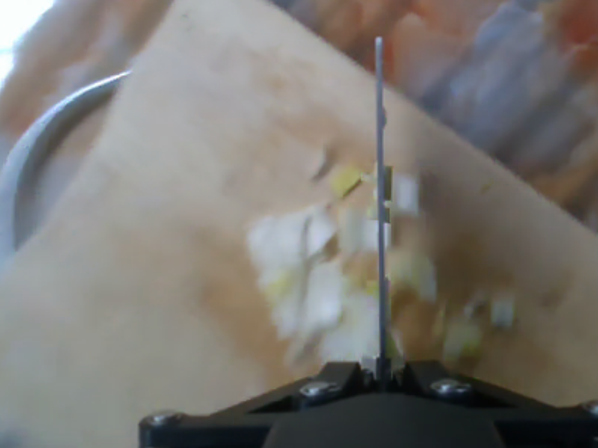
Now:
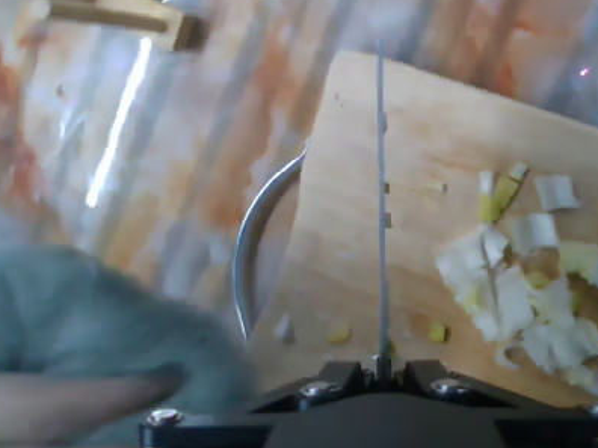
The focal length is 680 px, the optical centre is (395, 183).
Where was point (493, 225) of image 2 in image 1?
[323, 211]
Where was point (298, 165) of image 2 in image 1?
[115, 84]
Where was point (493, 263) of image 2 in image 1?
[311, 252]
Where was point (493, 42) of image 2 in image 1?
[381, 18]
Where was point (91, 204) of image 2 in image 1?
out of view
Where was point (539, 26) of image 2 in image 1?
[434, 15]
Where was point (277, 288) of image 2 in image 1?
[49, 219]
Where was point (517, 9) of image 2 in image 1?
out of view
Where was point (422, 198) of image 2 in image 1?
[253, 161]
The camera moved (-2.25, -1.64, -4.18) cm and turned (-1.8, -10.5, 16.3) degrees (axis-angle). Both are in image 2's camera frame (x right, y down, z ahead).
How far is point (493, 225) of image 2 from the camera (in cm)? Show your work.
In image 1: (323, 211)
Lens distortion: small
Corrected for the turn = (323, 211) rotated by (1.8, 10.5, -16.3) degrees = (454, 191)
Shift in x = 454 − 493 = -39 px
Pixels from centre = 454 − 395 = 59 px
Depth = (focal length × move right − pixels from centre × move ahead) ÷ shift = (680 × (-2.25) − 59 × (-4.18)) ÷ (-39) = (-1530 − (-246.62)) ÷ (-39) = -1283.38 ÷ (-39) = 32.9 cm
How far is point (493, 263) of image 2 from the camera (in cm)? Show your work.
In image 1: (311, 252)
Lens distortion: small
Corrected for the turn = (311, 252) rotated by (1.8, 10.5, -16.3) degrees = (454, 234)
Shift in x = 454 − 493 = -39 px
Pixels from centre = 454 − 395 = 59 px
Depth = (focal length × move right − pixels from centre × move ahead) ÷ shift = (680 × (-2.25) − 59 × (-4.18)) ÷ (-39) = (-1530 − (-246.62)) ÷ (-39) = -1283.38 ÷ (-39) = 32.9 cm
